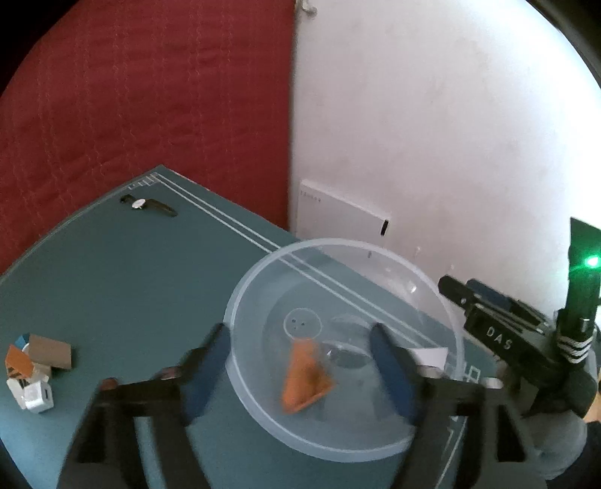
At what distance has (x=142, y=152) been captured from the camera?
0.42 metres

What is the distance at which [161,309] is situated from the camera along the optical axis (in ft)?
0.71

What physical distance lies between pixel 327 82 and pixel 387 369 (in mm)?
844

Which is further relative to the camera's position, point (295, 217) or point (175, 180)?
point (295, 217)

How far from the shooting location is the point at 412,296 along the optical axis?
0.25 meters

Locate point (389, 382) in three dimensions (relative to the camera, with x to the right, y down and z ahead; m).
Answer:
(0.037, 0.049, 0.084)

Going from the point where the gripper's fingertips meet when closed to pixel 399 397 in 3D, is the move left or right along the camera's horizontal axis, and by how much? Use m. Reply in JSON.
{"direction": "right", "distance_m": 0.037}

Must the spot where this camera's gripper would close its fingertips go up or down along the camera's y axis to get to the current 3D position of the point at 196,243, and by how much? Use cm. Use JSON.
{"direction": "up", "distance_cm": 6.5}

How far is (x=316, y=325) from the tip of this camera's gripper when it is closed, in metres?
0.10

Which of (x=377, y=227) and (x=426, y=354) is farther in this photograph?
(x=377, y=227)

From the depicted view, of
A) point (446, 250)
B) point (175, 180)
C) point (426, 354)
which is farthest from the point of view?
point (446, 250)

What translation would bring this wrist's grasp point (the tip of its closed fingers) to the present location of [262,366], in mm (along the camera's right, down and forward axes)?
(-33, 51, 53)

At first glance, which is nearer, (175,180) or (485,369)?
(485,369)

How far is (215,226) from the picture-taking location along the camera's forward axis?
32.3 cm

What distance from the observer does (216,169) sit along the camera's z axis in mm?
636

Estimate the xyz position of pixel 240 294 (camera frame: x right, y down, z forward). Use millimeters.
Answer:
(-54, 26, 199)

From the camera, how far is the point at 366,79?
0.53 metres

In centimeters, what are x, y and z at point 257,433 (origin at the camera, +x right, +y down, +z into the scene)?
(-3.5, 13.2, 14.4)

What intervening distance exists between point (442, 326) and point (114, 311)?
36.8 centimetres

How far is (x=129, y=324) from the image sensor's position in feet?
0.64

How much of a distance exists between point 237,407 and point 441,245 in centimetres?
75.3

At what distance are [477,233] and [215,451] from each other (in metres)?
0.79

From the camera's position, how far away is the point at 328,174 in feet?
2.72

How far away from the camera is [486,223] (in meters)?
0.53

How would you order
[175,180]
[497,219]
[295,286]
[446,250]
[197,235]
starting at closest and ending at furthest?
1. [295,286]
2. [197,235]
3. [175,180]
4. [497,219]
5. [446,250]

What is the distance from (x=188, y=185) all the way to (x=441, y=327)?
48.5cm

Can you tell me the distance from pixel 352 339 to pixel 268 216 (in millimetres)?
818
